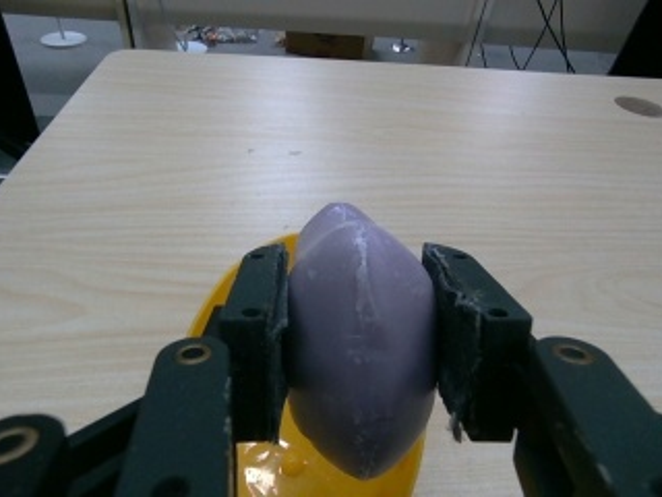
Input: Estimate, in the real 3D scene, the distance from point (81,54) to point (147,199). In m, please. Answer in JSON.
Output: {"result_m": 2.532}
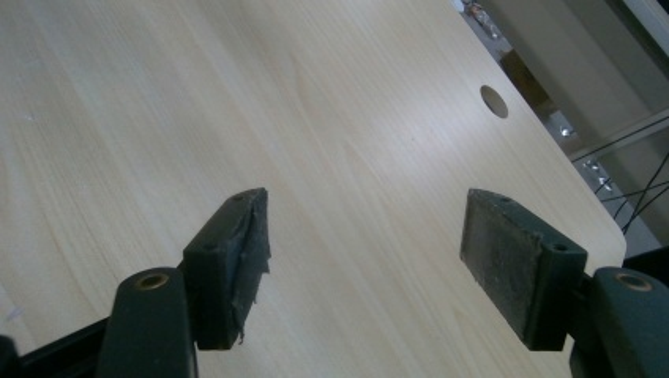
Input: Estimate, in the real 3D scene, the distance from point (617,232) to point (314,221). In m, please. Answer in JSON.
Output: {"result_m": 0.460}
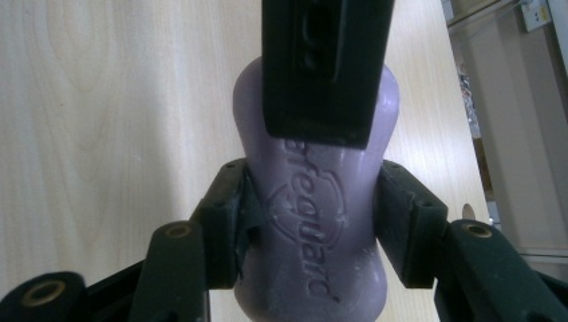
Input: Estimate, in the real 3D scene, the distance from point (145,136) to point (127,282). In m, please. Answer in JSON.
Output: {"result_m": 0.116}
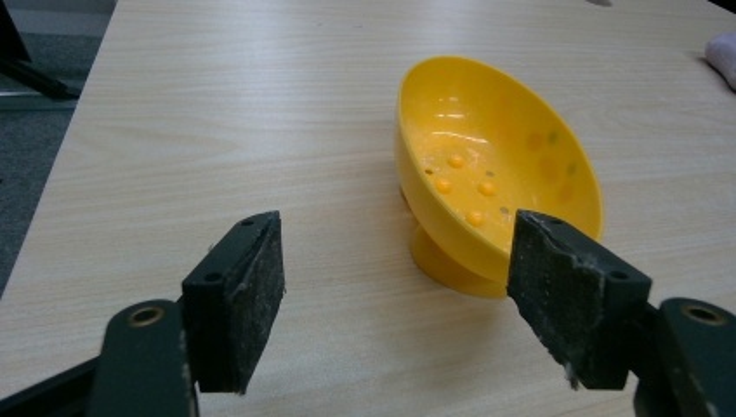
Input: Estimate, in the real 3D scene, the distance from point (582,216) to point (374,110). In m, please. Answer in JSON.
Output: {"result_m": 0.149}
